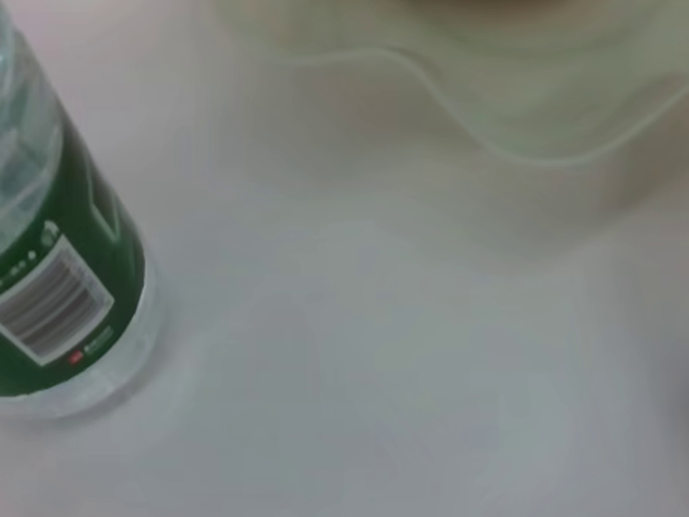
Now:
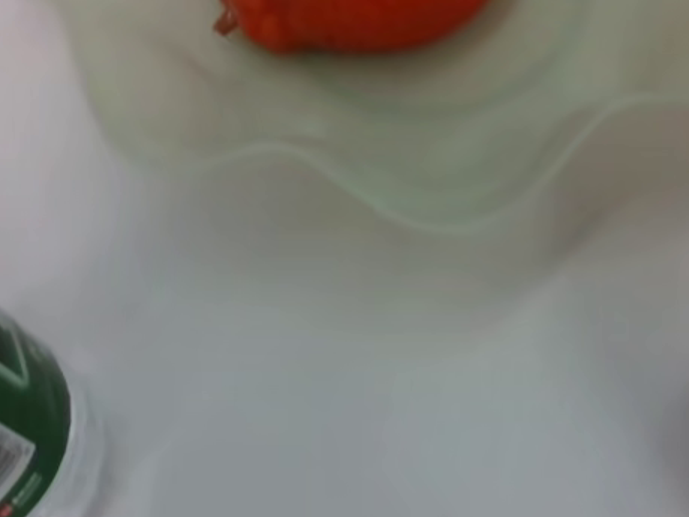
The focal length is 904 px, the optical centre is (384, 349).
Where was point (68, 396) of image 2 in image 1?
[143, 261]
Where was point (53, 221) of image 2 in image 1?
[130, 96]
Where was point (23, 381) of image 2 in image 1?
[115, 237]
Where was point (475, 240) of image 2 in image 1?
[535, 186]
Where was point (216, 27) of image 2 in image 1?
out of view
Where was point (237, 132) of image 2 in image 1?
[321, 42]
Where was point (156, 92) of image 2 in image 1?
out of view
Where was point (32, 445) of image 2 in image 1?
[112, 299]
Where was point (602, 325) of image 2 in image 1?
[643, 286]
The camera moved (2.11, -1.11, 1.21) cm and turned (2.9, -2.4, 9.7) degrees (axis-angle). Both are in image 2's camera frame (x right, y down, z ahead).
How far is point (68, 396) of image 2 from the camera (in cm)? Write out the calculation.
In image 1: (143, 261)
Lens distortion: small
With the camera's turn undone = (143, 261) rotated by (-2.9, 2.4, -9.7) degrees = (176, 346)
Shift in x = 176 - 68 = 108 px
Pixels from centre = 176 - 384 = -208 px
Depth = (focal length * move right - pixels from centre * move ahead) / shift = (904 * 2.11 - (-208) * 1.21) / 108 = (1907.44 - (-251.68)) / 108 = 2159.12 / 108 = 20.0 cm
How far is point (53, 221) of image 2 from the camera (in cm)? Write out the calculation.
In image 1: (130, 96)
Lens distortion: small
With the camera's turn undone = (130, 96) rotated by (-2.9, 2.4, -9.7) degrees = (139, 189)
Shift in x = 139 - 53 = 86 px
Pixels from centre = 139 - 384 = -245 px
Depth = (focal length * move right - pixels from centre * move ahead) / shift = (904 * 2.11 - (-245) * 1.21) / 86 = (1907.44 - (-296.45)) / 86 = 2203.89 / 86 = 25.6 cm
